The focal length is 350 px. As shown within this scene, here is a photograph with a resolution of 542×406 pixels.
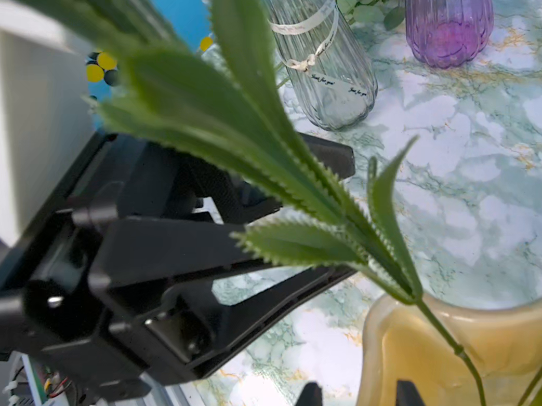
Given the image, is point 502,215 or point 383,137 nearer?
point 502,215

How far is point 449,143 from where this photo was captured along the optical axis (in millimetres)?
365

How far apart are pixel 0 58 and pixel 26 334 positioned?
0.069 meters

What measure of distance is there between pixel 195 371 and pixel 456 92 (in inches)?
15.67

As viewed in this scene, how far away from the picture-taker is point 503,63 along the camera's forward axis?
0.372 meters

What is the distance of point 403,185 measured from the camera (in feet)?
1.214

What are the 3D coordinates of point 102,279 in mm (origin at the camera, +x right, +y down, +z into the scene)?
(-44, 20, 108)

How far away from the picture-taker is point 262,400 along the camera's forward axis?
35.2cm

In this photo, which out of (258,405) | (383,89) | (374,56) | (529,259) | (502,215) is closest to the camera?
(529,259)

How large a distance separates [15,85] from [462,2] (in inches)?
15.72

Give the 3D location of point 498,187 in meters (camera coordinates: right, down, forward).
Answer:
(0.235, -0.015, 0.320)

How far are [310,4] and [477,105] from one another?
0.217 metres

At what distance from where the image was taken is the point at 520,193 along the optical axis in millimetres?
307

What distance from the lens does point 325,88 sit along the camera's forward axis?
0.386 m

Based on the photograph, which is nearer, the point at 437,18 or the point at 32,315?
the point at 32,315

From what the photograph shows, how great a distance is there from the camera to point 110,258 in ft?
0.369

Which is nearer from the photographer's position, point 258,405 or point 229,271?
point 229,271

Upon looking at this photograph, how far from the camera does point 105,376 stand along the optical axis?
5.25 inches

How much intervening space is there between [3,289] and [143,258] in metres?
0.036

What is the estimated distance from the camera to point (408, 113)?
405mm

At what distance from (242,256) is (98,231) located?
1.85 inches

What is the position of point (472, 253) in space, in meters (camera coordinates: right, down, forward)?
(0.197, 0.047, 0.308)

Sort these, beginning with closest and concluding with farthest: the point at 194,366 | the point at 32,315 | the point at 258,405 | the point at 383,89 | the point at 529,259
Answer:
the point at 32,315 < the point at 194,366 < the point at 529,259 < the point at 258,405 < the point at 383,89
